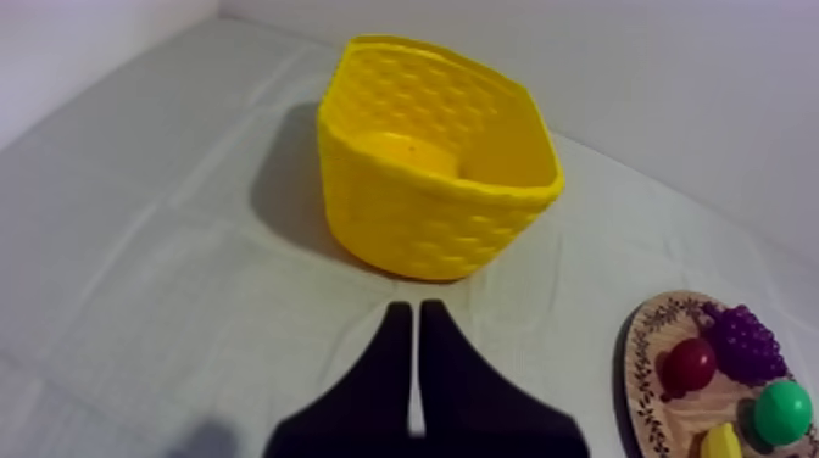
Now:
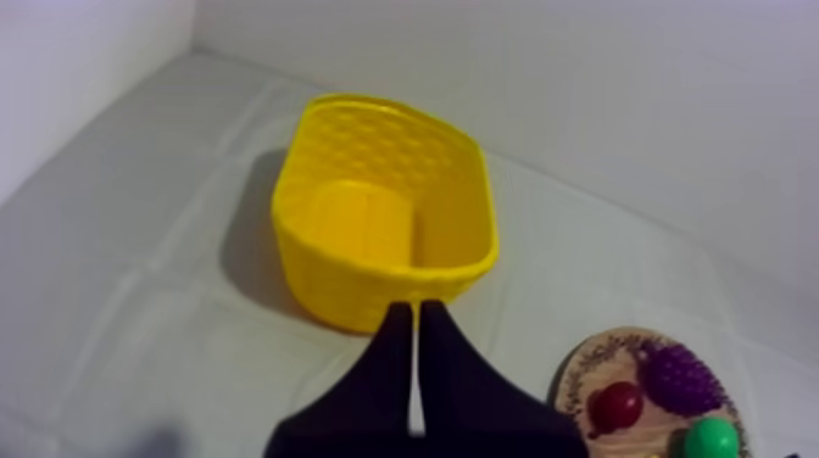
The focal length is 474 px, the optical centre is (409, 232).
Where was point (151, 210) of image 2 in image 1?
[174, 151]
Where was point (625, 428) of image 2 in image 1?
[697, 391]
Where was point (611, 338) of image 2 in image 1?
[670, 300]
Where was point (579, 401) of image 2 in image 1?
[648, 361]
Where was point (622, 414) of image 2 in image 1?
[695, 373]
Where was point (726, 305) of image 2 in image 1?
[772, 282]
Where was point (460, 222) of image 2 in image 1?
[514, 163]
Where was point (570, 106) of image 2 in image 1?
[611, 73]
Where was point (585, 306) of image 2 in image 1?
[640, 269]
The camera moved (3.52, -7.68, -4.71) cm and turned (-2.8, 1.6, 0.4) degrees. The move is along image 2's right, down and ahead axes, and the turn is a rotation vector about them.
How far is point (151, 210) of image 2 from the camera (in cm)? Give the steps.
Same point in image 1: (174, 151)
Lens distortion: too large to triangulate
Estimated depth: about 46.5 cm
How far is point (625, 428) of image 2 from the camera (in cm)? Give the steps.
Same point in image 1: (697, 391)
Lens distortion: too large to triangulate
Estimated depth: about 42.5 cm
